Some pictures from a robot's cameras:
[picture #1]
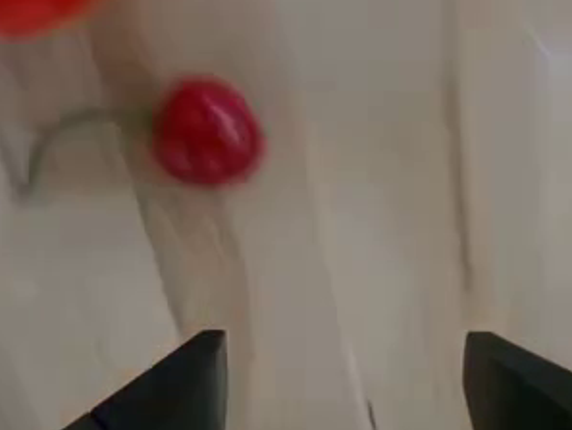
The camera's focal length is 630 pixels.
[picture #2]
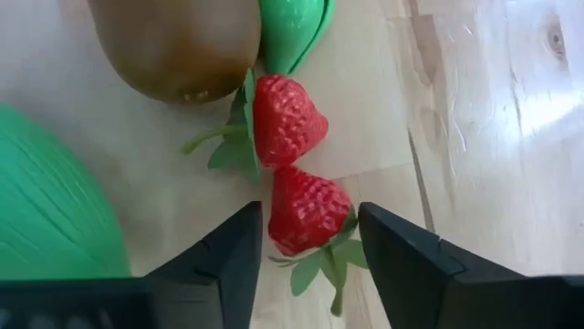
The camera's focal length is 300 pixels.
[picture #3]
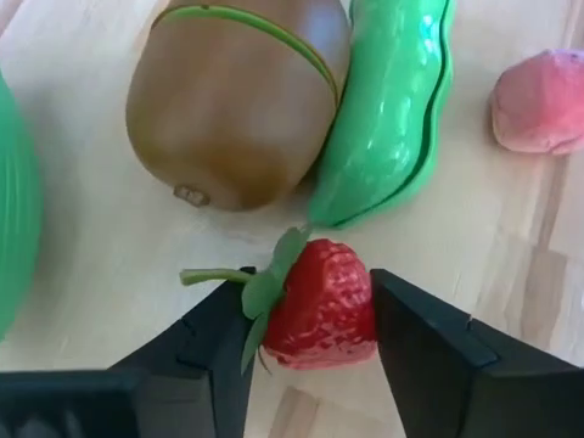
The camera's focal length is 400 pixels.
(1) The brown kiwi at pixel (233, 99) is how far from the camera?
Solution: 8cm.
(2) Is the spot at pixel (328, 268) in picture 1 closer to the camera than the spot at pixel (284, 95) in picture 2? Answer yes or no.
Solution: No.
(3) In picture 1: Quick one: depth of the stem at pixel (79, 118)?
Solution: 14cm.
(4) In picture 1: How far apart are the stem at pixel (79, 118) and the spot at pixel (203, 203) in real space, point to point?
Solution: 3cm.
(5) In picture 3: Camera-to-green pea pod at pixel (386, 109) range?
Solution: 10cm.
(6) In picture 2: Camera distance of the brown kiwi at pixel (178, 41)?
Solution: 8cm.
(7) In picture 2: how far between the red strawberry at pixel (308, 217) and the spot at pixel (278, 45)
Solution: 6cm.
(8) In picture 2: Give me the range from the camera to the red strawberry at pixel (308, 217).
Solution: 10cm.
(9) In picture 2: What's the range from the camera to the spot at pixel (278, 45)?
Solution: 11cm.
